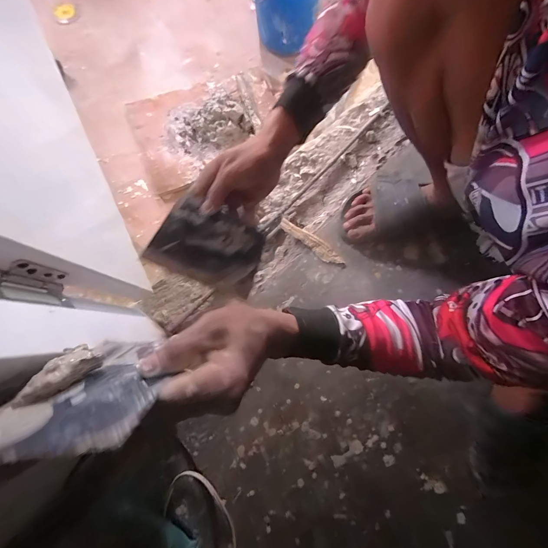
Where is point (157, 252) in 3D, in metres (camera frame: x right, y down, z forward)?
(-0.144, -0.027, 0.336)

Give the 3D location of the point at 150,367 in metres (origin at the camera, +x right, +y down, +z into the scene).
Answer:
(-0.093, 0.070, 0.203)

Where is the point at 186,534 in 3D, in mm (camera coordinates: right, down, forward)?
(-140, 417, 433)

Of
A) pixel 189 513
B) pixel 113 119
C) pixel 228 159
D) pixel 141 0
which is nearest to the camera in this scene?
pixel 228 159

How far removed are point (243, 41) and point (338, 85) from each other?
1.041 metres

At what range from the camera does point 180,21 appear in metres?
1.040

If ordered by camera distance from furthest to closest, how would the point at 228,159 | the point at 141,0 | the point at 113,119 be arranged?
1. the point at 141,0
2. the point at 113,119
3. the point at 228,159

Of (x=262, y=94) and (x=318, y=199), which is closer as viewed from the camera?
(x=318, y=199)

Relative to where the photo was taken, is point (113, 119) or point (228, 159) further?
point (113, 119)

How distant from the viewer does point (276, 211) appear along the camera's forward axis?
0.575 metres

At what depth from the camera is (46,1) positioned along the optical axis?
101.0 cm

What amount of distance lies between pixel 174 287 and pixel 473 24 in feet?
1.724

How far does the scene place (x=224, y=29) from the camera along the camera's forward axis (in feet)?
3.474

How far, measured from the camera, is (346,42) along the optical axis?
13.18 inches

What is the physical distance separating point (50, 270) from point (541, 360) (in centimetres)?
44.5

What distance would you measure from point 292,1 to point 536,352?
1.064 m

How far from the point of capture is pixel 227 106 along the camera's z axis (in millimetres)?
858

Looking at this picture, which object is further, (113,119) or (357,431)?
(113,119)

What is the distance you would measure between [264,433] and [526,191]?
487mm

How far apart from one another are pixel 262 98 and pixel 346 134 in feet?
1.582

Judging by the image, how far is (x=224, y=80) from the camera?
3.038ft

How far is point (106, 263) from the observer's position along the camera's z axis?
2.736ft

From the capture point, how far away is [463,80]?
24.9cm
